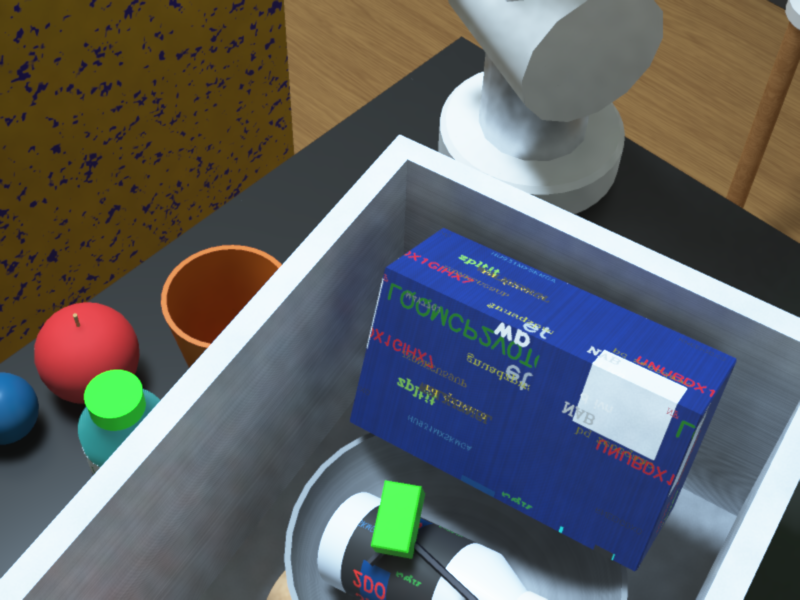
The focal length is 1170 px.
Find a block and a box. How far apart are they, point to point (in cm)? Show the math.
Block: pixel (398, 519), depth ≈ 54.8 cm
Box: pixel (537, 392), depth ≈ 56.0 cm
Offset across the image ≈ 8.8 cm
Depth offset = 56.0 - 54.8 = 1.2 cm
Distance = √(offset across the image² + depth offset²) = √(8.8² + 1.2²) = 8.9 cm
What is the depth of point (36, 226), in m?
1.043
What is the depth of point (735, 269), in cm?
80.7
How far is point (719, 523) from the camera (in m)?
0.685
